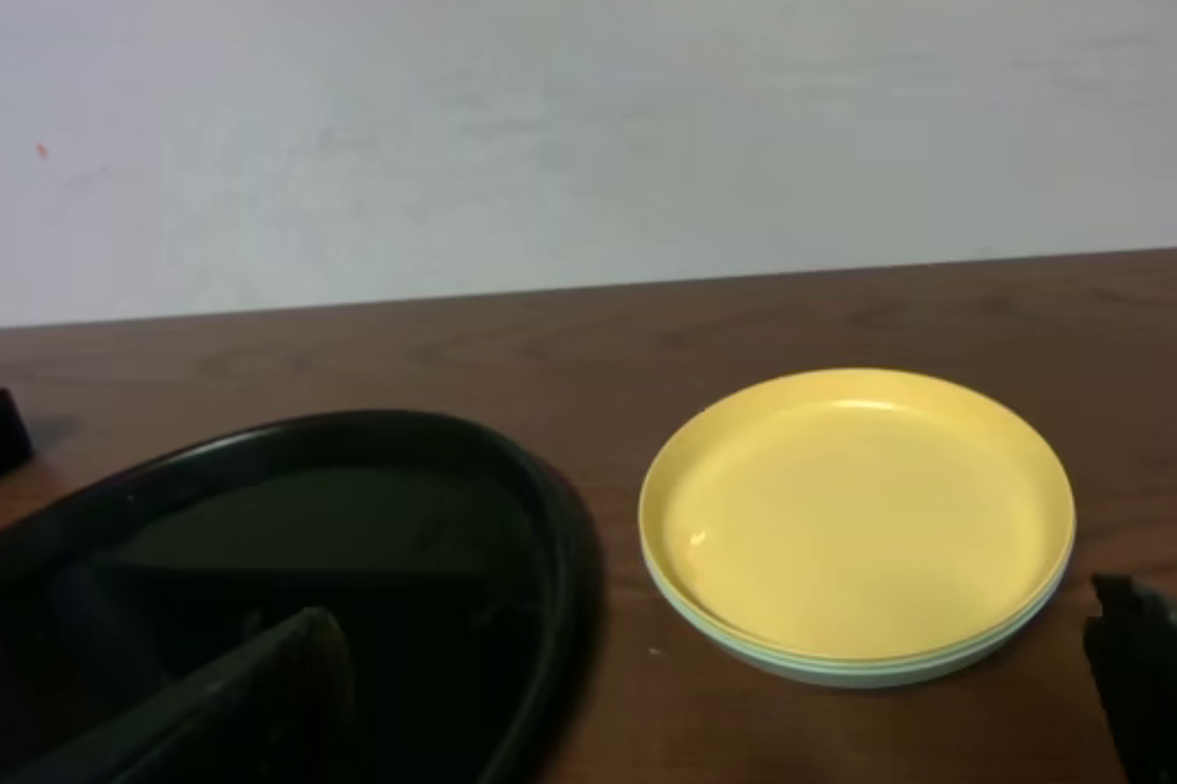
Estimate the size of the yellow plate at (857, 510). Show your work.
Real size ≈ 18.2 cm
Opposite edges: (640, 528), (1073, 528)
Size in the image = 1073 - 640 = 433 px
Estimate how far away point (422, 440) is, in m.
0.441
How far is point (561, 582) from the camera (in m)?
0.329
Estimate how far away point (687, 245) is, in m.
0.618
